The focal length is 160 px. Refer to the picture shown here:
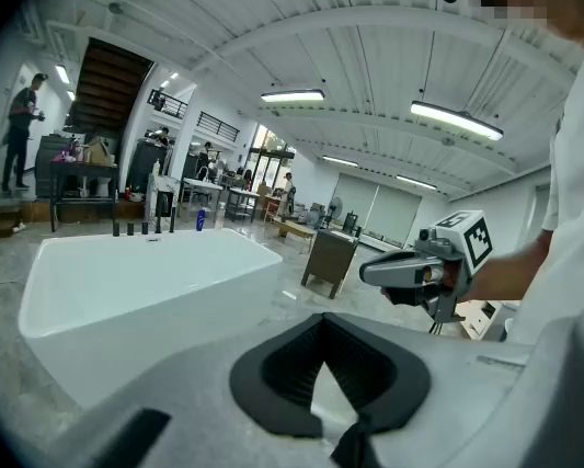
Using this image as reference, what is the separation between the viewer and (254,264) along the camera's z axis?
1123 millimetres

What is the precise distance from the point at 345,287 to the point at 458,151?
10.966 feet

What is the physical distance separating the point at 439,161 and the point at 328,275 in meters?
3.702

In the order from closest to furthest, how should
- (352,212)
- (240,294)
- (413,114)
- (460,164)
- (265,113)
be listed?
(240,294), (413,114), (460,164), (265,113), (352,212)

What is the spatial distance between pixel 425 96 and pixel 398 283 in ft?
8.945

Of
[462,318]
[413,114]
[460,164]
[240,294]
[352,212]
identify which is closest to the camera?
[462,318]

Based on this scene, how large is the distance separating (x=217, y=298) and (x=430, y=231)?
958 millimetres

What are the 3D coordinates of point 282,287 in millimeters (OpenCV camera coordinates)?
(-133, 679, 2051)

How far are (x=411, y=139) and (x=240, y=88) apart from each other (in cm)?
368.1

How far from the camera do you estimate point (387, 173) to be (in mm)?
4314

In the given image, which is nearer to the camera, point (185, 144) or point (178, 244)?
point (178, 244)

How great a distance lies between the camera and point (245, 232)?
3726mm

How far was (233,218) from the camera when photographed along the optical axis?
430.0 cm

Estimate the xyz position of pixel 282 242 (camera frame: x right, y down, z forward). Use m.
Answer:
(-0.227, 0.199, 3.787)

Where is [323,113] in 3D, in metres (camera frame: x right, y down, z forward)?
(0.570, -2.436, 2.860)

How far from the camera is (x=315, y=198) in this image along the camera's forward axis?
17.616ft

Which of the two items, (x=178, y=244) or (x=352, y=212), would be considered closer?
(x=178, y=244)

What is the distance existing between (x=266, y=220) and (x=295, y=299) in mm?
3659

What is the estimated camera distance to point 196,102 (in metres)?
2.511

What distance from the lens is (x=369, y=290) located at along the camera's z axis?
2.509 m

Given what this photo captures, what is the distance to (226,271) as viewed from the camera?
945mm

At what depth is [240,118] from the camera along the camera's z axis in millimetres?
5162

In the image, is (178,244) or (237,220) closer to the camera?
(178,244)
